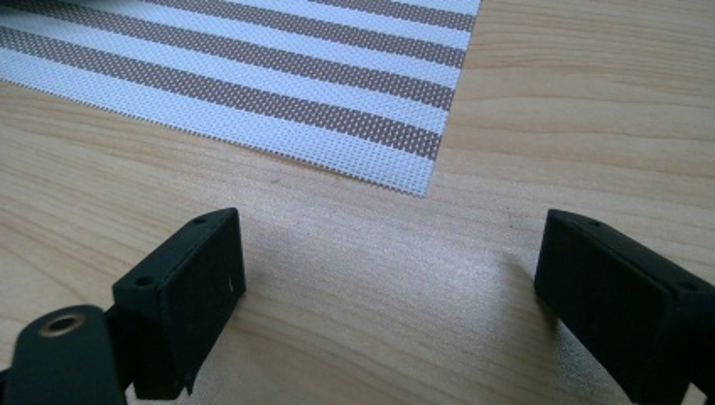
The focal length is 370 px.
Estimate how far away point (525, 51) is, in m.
0.15
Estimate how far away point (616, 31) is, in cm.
15.3
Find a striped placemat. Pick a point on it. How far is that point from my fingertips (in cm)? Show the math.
Where the fingertips would meet: at (385, 223), depth ≈ 11.2 cm
Striped placemat: at (314, 80), depth ≈ 13.9 cm
Ahead = object depth − fingertip depth = 13.9 − 11.2 = 2.7 cm
Right of the fingertips ≈ -2.5 cm
Down from the fingertips ≈ -5.3 cm
Total distance = √(ahead² + right² + down²) = √(2.7² + (-2.5)² + (-5.3)²) = 6.5 cm
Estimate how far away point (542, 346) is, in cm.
9.3
